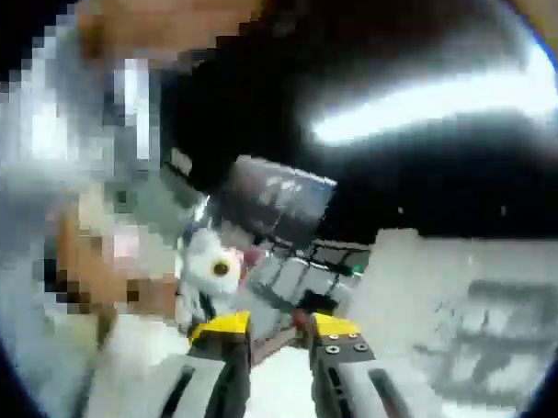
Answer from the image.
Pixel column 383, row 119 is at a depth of 1343 mm.
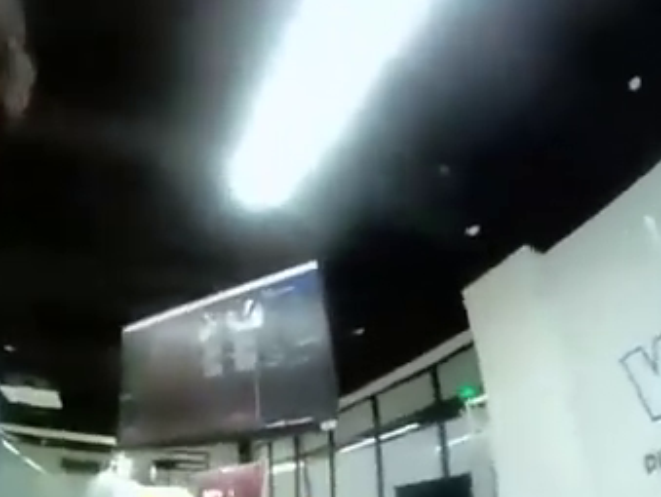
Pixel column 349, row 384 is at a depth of 4416 mm.
